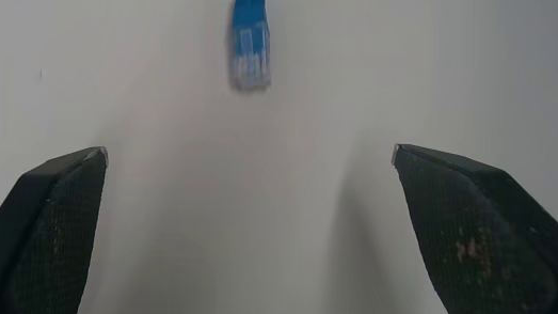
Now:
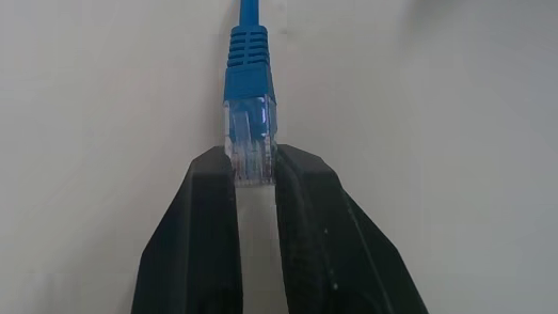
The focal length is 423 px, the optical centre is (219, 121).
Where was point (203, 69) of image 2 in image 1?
out of view
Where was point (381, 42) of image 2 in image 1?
out of view
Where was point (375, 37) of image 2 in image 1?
out of view
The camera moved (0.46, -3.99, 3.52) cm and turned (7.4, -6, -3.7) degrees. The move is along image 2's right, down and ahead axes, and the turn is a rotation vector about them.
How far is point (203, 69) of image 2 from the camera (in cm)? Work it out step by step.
Match in image 1: out of view, so can't triangulate
Estimated depth: about 14.0 cm
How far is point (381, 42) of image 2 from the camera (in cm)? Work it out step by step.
Match in image 1: out of view, so can't triangulate
Estimated depth: about 15.3 cm
